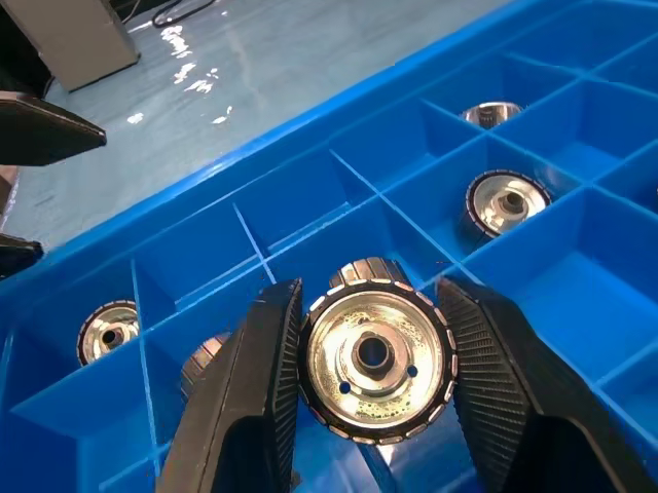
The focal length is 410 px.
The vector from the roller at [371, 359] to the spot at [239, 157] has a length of 5.1 inches.
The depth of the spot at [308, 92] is 14.4 inches.
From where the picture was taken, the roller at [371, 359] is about 3.5 inches away.
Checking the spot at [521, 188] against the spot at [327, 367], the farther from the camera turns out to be the spot at [521, 188].
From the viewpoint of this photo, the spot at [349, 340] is 3.6 inches away.
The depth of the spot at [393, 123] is 8.5 inches.
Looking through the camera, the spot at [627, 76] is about 7.9 inches away.
